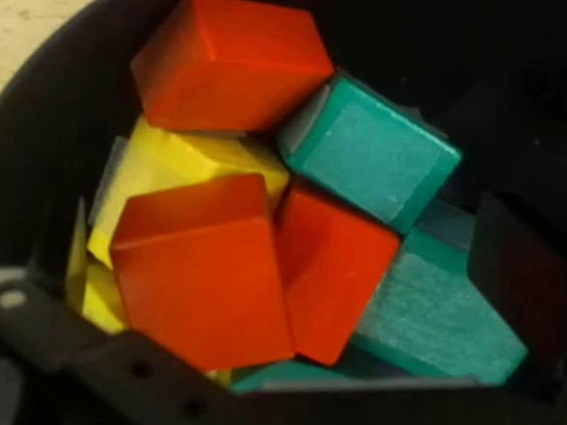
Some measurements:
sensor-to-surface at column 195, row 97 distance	5.9 in
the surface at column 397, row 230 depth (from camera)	6.8 in
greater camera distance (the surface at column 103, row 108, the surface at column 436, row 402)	the surface at column 103, row 108
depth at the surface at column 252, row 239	5.7 in
